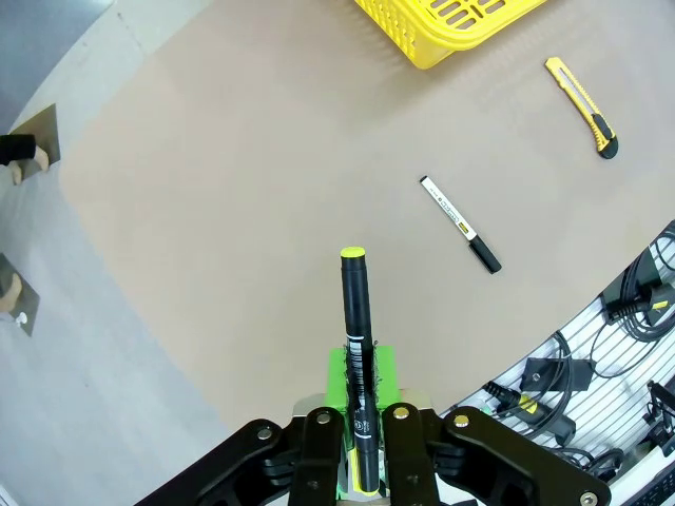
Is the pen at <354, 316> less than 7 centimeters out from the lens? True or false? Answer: False
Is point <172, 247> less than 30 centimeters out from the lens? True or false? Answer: False
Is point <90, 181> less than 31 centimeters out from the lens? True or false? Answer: False
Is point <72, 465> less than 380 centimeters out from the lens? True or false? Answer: True
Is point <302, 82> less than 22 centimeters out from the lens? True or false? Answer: False
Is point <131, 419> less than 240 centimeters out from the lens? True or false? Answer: True
